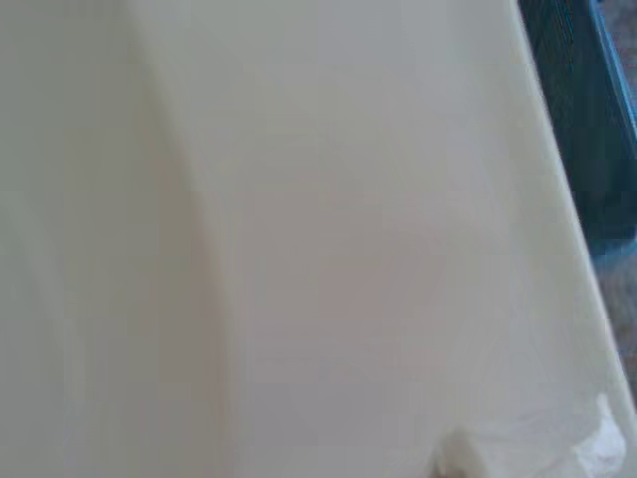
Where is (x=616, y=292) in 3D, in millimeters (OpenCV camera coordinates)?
(482, 83, 1002)

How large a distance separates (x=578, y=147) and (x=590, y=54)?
0.419 ft

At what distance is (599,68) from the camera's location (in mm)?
628

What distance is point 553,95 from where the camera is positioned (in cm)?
74.0

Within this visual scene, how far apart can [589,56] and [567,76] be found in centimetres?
5.5

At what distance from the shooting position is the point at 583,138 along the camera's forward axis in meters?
0.707

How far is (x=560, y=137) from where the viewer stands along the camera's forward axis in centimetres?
76.6

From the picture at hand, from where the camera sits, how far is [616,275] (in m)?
1.003

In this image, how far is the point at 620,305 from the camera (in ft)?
3.287

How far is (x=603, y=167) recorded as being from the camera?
678 millimetres

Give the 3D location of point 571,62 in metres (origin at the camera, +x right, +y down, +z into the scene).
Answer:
(0.274, -0.201, 0.674)

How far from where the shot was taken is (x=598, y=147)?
2.222ft

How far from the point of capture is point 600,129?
0.662 meters

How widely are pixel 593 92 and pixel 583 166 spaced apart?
0.106 metres

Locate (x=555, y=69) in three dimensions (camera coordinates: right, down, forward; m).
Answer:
(0.270, -0.204, 0.709)
